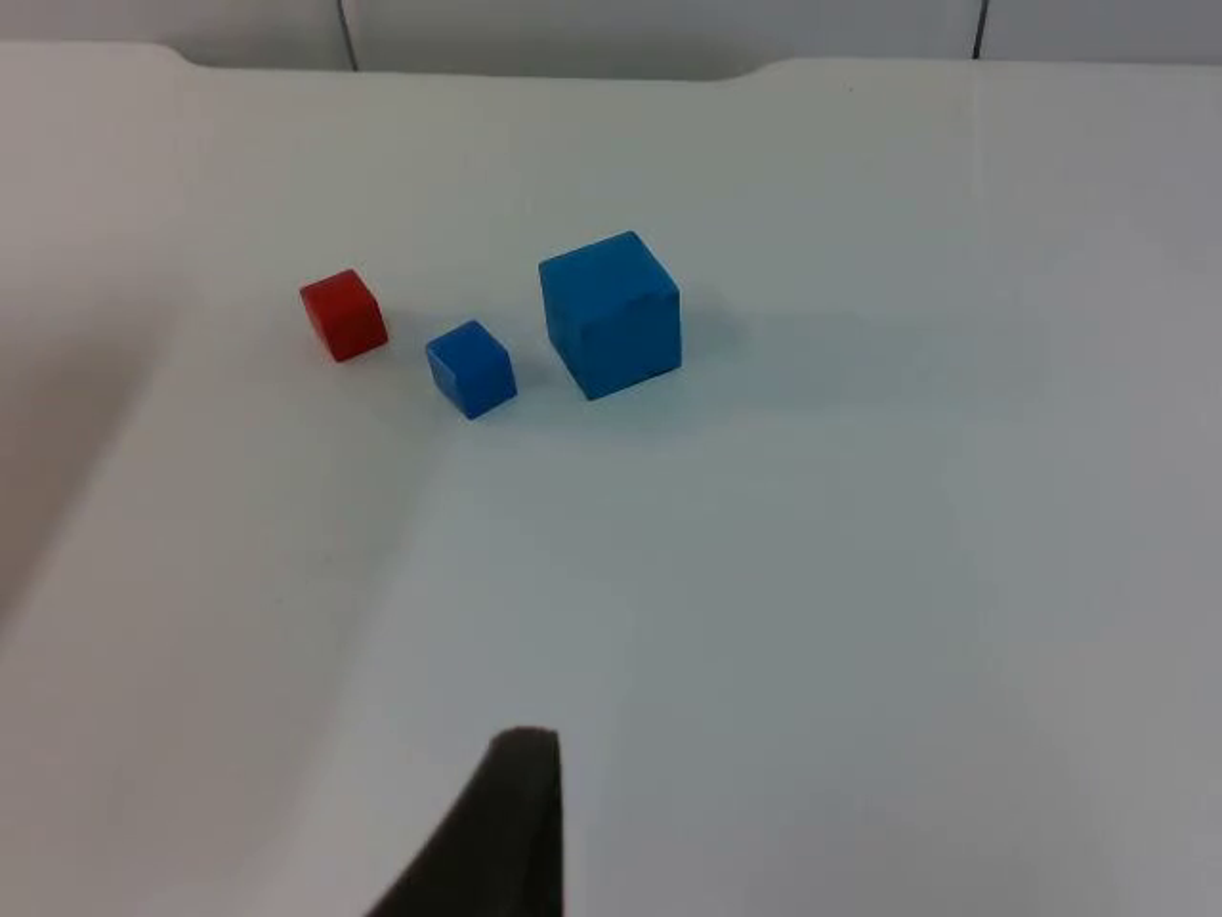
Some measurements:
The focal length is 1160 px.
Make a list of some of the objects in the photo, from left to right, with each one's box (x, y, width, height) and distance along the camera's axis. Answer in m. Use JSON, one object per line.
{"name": "red cube", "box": [300, 269, 88, 92], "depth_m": 0.558}
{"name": "small blue cube", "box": [426, 321, 91, 97], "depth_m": 0.528}
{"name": "small blue cube", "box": [538, 231, 144, 168], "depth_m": 0.513}

